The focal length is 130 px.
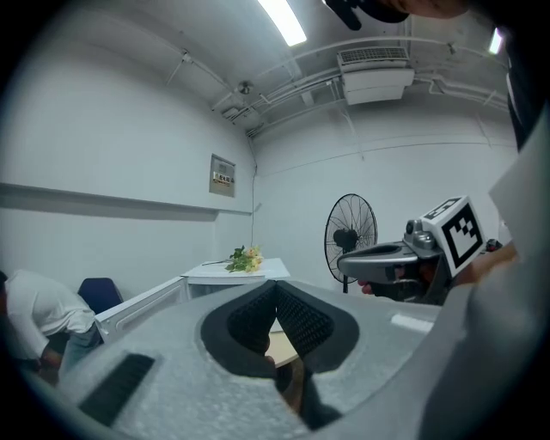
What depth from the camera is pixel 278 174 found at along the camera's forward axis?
6.766ft

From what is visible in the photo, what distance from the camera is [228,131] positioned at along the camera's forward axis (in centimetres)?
179.6

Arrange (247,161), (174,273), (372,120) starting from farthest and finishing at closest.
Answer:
(247,161)
(372,120)
(174,273)

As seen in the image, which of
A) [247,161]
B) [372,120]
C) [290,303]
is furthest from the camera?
[247,161]

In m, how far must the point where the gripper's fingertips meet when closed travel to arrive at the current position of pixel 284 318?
0.035

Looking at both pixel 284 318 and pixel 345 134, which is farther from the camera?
pixel 345 134

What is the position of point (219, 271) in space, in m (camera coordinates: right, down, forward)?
(-0.244, 0.233, 0.524)

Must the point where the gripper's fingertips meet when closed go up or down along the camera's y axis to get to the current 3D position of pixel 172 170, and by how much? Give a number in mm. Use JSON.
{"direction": "up", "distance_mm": 548}

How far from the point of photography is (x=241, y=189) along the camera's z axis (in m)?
2.035

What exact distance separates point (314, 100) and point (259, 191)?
1893 millimetres

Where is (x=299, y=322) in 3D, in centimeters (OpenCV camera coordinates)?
(1.7, 7.1, 7.3)

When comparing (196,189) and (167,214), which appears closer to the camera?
(167,214)

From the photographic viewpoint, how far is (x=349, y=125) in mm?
1526

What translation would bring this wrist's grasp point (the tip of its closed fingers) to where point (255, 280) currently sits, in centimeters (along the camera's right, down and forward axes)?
(-8.3, 18.9, 36.2)

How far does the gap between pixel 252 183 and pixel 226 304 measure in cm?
233.5

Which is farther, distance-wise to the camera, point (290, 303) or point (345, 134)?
point (345, 134)

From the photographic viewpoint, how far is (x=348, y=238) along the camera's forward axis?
1065mm

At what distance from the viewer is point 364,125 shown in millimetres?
1419

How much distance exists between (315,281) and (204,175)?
6.666 feet

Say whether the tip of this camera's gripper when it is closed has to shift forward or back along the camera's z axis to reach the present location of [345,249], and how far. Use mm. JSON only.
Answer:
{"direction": "forward", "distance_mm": 972}

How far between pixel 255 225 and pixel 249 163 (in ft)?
3.706

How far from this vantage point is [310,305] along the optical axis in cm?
6.7

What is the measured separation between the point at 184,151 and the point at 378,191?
7.775ft

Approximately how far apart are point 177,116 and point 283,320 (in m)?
1.969

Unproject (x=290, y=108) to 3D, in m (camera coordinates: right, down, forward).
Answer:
(0.289, -2.001, 1.938)

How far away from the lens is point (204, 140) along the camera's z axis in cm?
143.5

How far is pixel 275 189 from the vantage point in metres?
2.080
